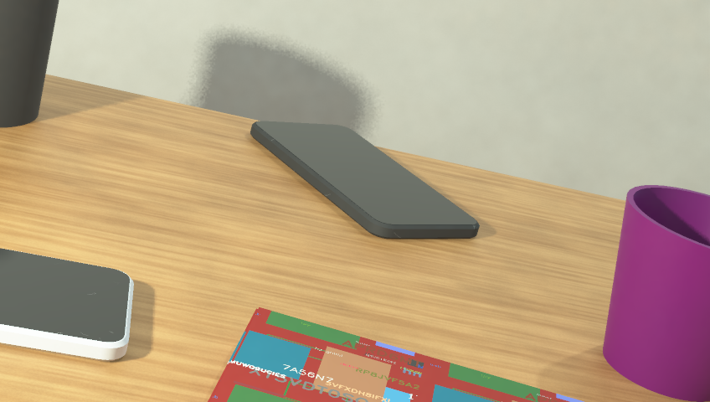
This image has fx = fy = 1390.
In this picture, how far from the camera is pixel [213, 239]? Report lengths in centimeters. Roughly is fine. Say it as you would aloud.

sixty-six centimetres

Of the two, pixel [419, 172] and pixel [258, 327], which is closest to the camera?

pixel [258, 327]

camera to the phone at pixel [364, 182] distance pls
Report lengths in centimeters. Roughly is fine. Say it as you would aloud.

seventy-seven centimetres

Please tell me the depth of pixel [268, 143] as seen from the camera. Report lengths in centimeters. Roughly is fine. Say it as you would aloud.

eighty centimetres

